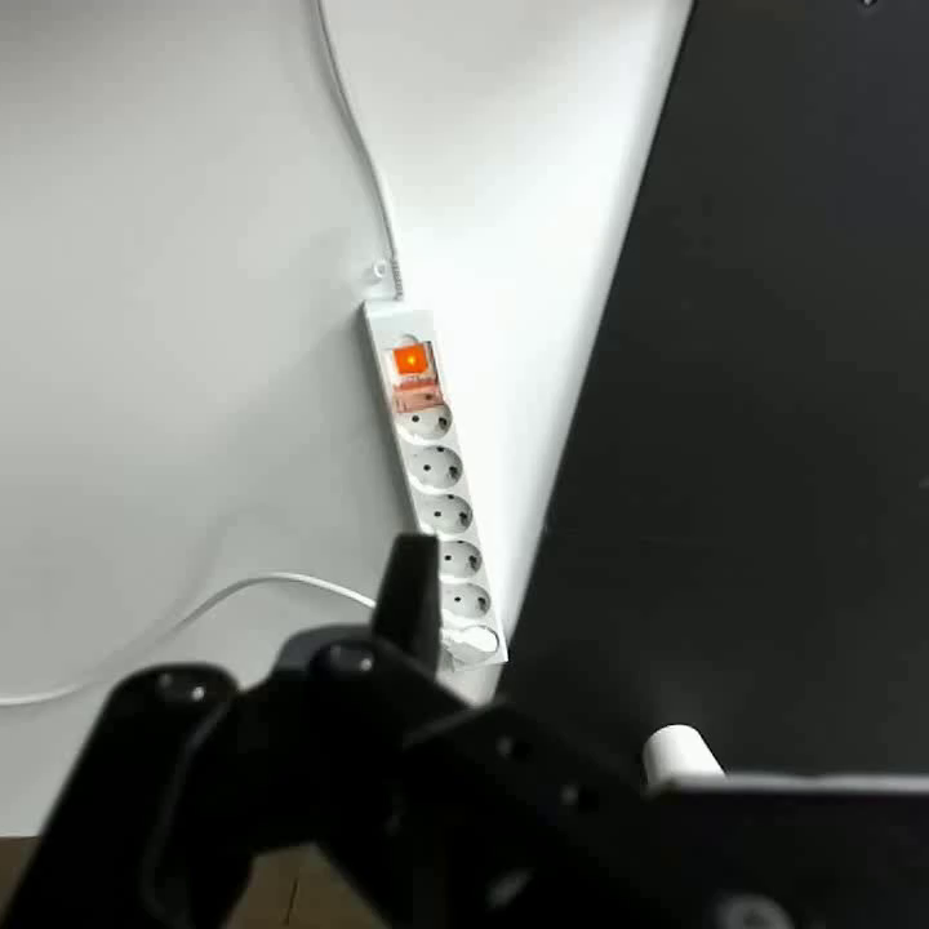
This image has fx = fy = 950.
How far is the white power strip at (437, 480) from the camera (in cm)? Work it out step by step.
True size ≈ 4.7 cm
Edge pixels: (406, 487), (467, 474)
Apparent size = √((467 − 406)² + (487 − 474)²) = 62 px
Distance = focal length × true size ÷ apparent size = 950 × 4.7 ÷ 62 = 72.0 cm
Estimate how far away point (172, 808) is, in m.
0.088
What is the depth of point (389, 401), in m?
0.686
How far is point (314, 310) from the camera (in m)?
0.679
